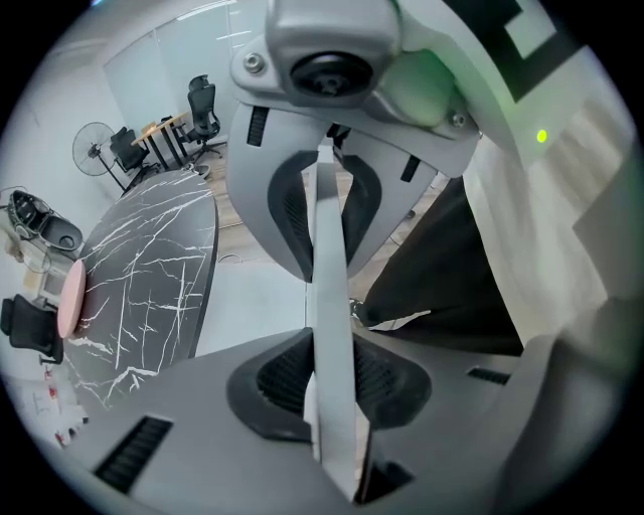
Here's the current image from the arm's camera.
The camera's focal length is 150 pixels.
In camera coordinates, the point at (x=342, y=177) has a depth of 1.488 m.
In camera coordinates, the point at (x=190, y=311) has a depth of 0.179 m.
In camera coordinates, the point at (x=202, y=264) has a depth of 0.217 m.
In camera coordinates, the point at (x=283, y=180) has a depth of 0.106 m.
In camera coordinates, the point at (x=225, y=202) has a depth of 1.236 m.
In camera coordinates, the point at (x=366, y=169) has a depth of 0.105 m.
